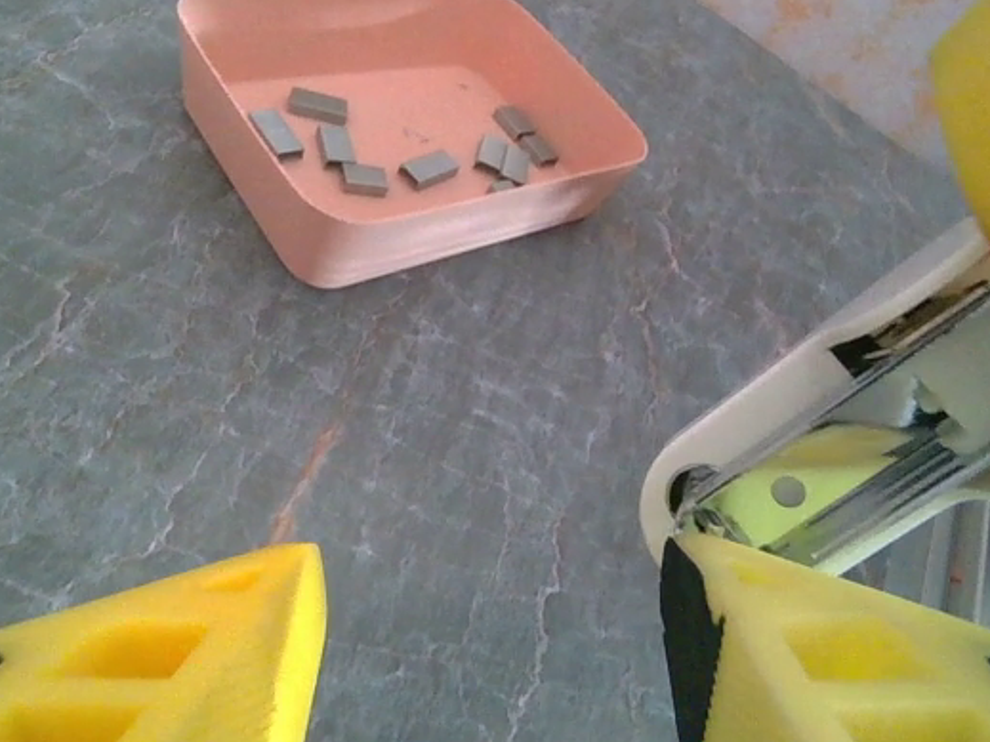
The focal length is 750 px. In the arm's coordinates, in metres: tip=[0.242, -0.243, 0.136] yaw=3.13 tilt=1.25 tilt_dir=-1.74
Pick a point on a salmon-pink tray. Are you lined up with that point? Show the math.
Salmon-pink tray: pixel (378, 241)
Spot straight below the gripper: below the image
Gap right in the image ≈ -0.004 m
Gap up in the image ≈ 0.154 m
Image right, in the arm's axes = (cos(yaw), sin(yaw)) = (cos(3.13), sin(3.13)) = (-1.000, 0.012)
Image up, in the arm's axes = (-sin(yaw), cos(yaw)) = (-0.012, -1.000)
Move = gap right · image right + gap up · image up = -0.004 · (-1.000, 0.012) + 0.154 · (-0.012, -1.000) = (0.002, -0.154) m
Goal = tip + move = (0.242, -0.243) + (0.002, -0.154) = (0.244, -0.397) m
Length of the move = √(0.002² + (-0.154)²) = 0.154 m
Lined up (within 0.02 m)? 0.154 ≥ 0.02, so no
